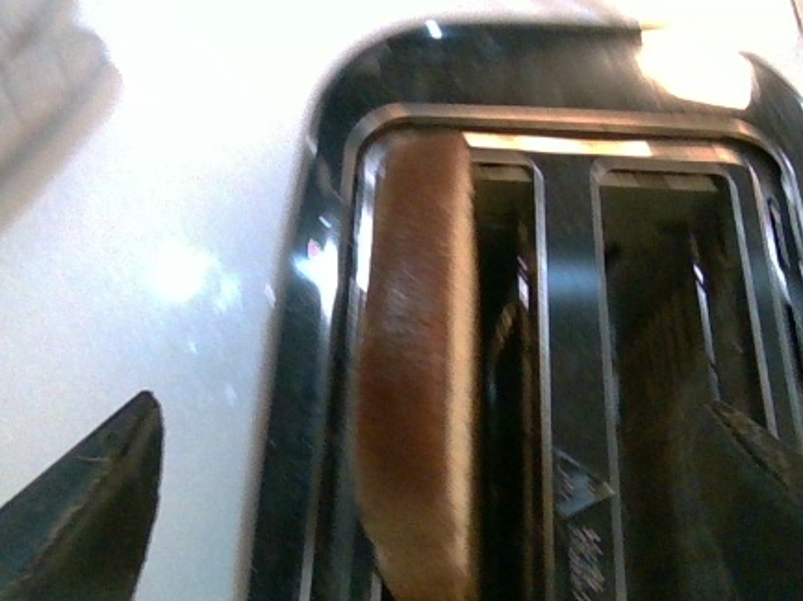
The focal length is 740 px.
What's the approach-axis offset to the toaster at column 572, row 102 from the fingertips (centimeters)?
~12.8 cm
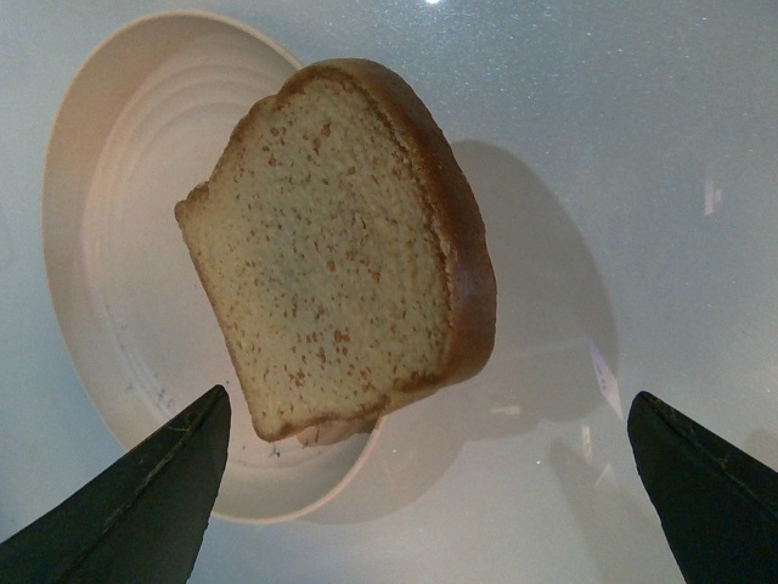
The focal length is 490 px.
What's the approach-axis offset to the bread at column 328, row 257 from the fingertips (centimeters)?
~5.5 cm
